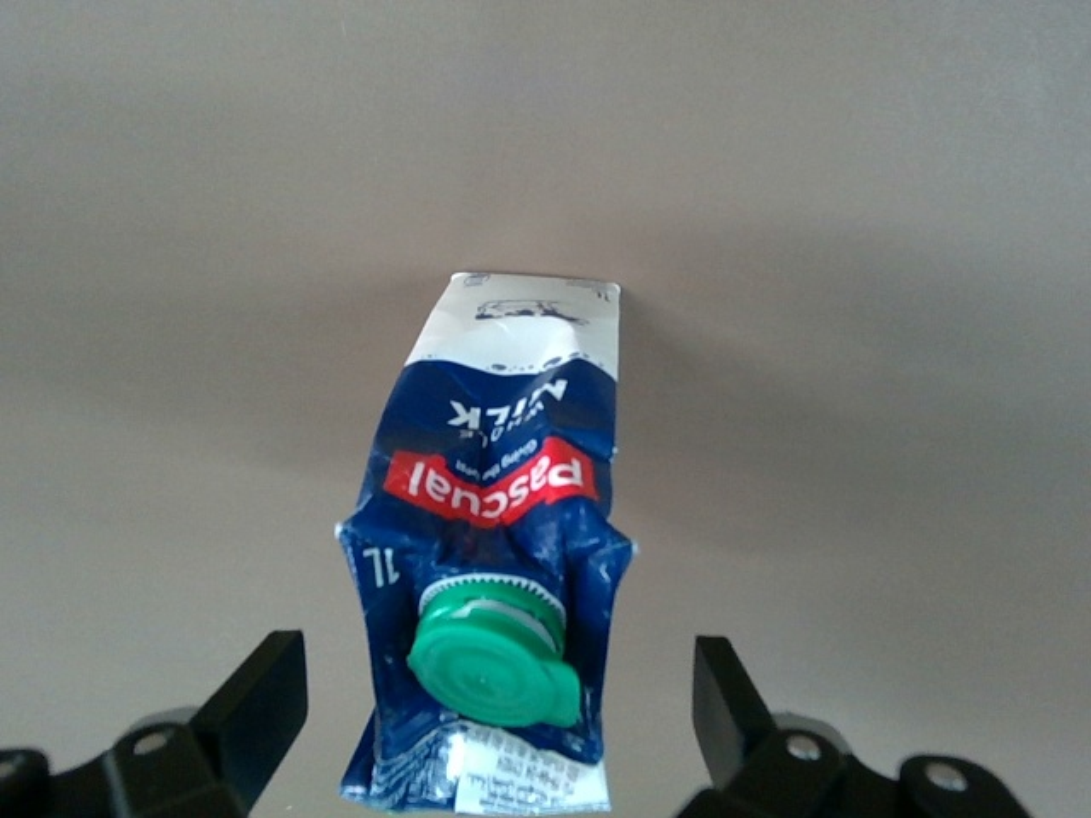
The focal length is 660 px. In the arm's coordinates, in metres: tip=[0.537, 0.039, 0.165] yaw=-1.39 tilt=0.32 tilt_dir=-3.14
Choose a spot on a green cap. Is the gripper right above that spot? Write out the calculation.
Green cap: at (491, 653)
Where the gripper would land: (506, 651)
Gap right in the picture: about 0.001 m
Gap up in the picture: about 0.028 m
Picture right, in the arm's axes = (cos(yaw), sin(yaw)) = (cos(-1.39), sin(-1.39)) = (0.180, -0.984)
Picture up, in the arm's axes = (-sin(yaw), cos(yaw)) = (0.984, 0.180)
Move = gap right * picture right + gap up * picture up = 0.001 * (0.180, -0.984) + 0.028 * (0.984, 0.180) = (0.028, 0.004) m
New position = tip + move = (0.537, 0.039) + (0.028, 0.004) = (0.565, 0.043) m
Length of the move = sqrt(0.028^2 + 0.004^2) = 0.028 m
Lined up (within 0.02 m)? 0.028 >= 0.02, so no
